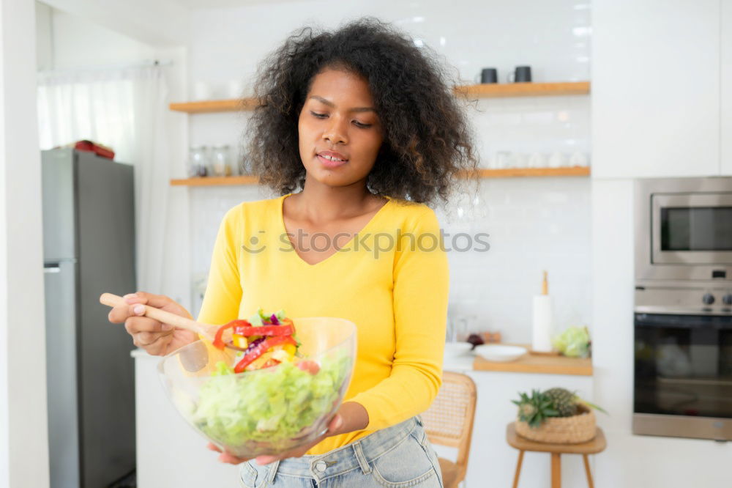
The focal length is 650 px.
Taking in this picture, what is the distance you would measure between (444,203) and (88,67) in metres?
3.41

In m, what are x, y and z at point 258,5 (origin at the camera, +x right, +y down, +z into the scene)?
(-0.64, -1.41, 3.88)

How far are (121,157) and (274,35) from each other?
1.19 metres

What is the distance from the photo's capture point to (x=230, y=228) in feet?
4.28

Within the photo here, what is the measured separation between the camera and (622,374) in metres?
2.91

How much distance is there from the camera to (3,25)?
7.99 ft

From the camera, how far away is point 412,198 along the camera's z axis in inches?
53.5

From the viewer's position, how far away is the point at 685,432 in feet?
9.36

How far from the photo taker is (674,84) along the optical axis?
2.82 m

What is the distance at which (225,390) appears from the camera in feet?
2.67

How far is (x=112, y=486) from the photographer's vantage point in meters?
3.68

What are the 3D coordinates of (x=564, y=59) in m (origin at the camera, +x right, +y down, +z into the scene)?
(1.06, -0.98, 3.50)

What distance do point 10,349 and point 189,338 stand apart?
1640mm

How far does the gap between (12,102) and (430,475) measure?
215 cm

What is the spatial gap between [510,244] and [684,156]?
3.37 feet

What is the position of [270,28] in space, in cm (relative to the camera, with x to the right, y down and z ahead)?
(-57, -127, 387)

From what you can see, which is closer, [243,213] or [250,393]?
[250,393]

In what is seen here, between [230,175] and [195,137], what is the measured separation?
0.39 metres

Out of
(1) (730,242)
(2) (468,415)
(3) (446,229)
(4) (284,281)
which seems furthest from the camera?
(3) (446,229)

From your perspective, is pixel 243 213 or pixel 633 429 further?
pixel 633 429

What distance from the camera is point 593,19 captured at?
9.49 ft

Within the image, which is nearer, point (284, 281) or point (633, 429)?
point (284, 281)

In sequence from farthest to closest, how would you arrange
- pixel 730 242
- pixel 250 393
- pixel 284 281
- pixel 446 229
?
pixel 446 229 > pixel 730 242 > pixel 284 281 > pixel 250 393
